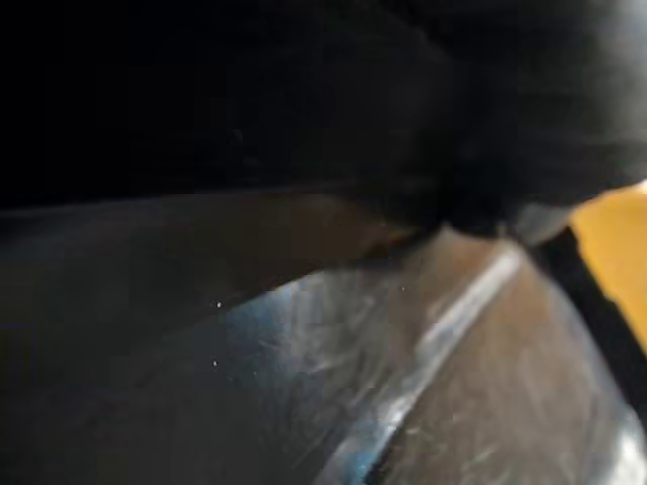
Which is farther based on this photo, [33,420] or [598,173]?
[598,173]

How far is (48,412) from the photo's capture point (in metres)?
0.036

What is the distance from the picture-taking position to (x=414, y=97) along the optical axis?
6.0 cm

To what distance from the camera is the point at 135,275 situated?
45mm

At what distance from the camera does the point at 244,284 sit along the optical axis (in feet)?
0.179

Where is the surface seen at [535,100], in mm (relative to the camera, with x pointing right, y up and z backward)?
(36, 27, -55)

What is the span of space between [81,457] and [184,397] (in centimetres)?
1.3

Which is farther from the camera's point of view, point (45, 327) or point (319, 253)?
point (319, 253)

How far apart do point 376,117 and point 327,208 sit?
2.1cm

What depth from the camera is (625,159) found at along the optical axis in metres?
0.059

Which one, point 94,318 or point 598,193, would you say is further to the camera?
point 598,193

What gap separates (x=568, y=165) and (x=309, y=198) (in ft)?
0.178

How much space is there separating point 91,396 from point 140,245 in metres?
0.021

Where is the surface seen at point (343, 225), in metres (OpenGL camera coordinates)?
(0.002, 0.006, -0.068)

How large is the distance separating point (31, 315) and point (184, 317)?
0.70 inches

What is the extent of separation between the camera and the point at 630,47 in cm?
5.4

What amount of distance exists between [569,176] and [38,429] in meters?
0.099

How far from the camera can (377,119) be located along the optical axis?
62mm

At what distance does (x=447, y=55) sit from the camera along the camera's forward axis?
5.3 cm

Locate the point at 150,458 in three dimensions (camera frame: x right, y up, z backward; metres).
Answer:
(-0.025, -0.028, -0.041)

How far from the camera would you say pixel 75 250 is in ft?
0.132
